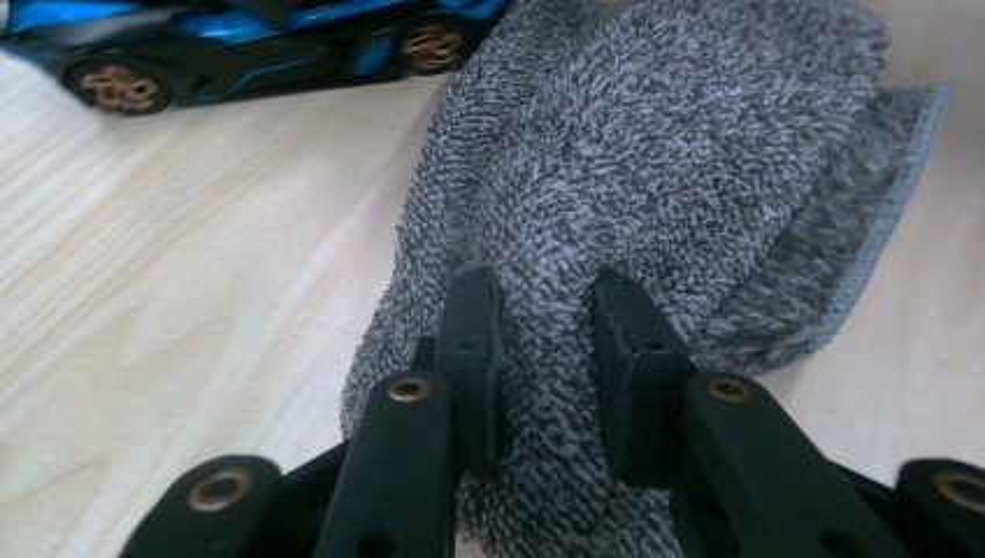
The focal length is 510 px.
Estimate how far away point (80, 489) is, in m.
0.117
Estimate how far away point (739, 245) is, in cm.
9.3
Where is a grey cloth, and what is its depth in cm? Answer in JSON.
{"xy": [649, 175], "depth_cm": 9.4}
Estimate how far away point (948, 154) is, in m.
0.164
